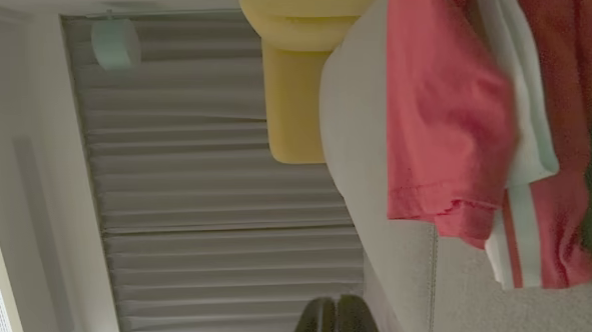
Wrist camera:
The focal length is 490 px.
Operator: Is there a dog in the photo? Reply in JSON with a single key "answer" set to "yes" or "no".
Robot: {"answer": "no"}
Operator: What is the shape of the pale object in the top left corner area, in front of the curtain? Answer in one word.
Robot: Cylindrical
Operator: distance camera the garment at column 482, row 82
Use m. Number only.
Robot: 0.18
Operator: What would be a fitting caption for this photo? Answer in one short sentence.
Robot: Folded red and white clothes lie on a light grey fabric surface near a yellow object, with a grey curtain behind.
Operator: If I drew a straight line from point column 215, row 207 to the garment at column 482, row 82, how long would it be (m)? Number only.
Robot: 3.88
